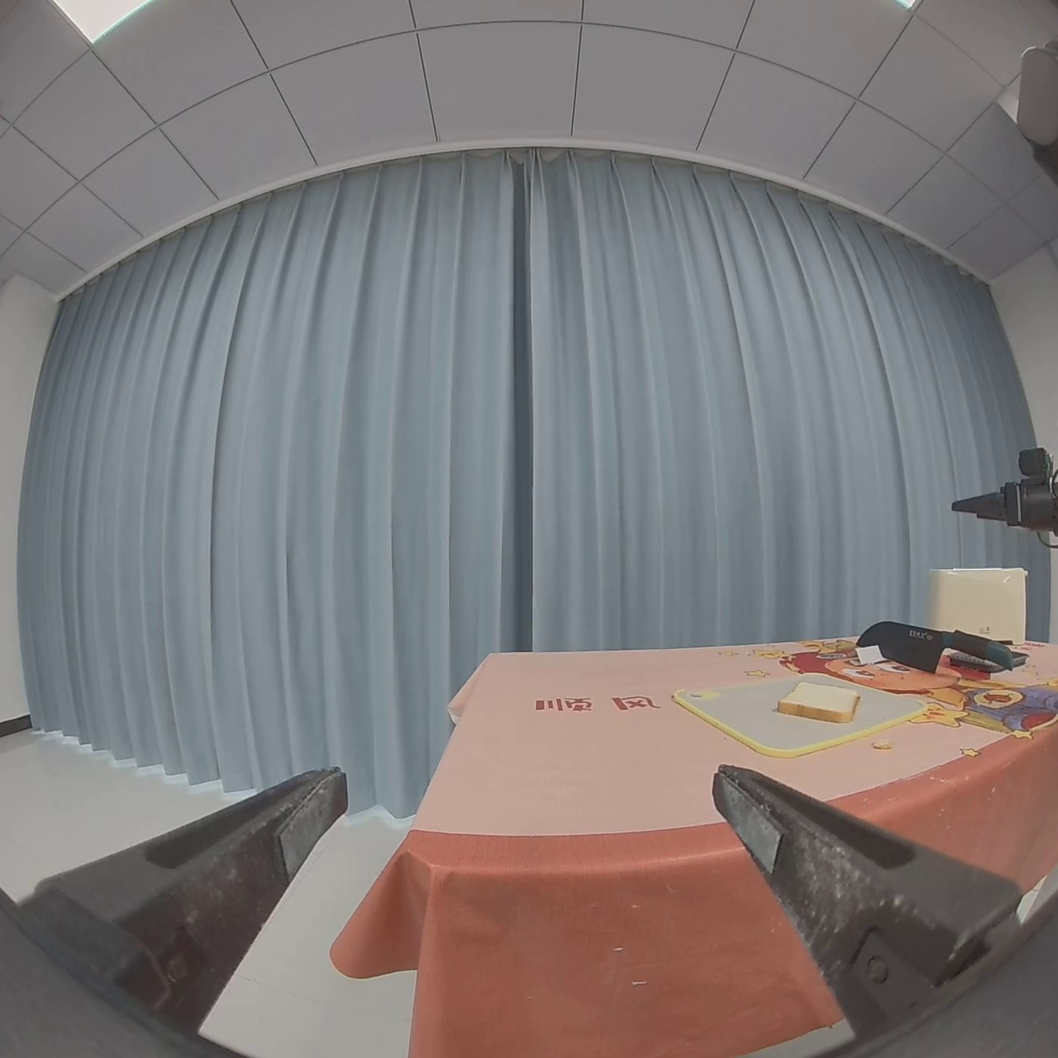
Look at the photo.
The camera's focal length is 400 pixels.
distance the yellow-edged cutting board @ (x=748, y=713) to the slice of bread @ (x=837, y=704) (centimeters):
9
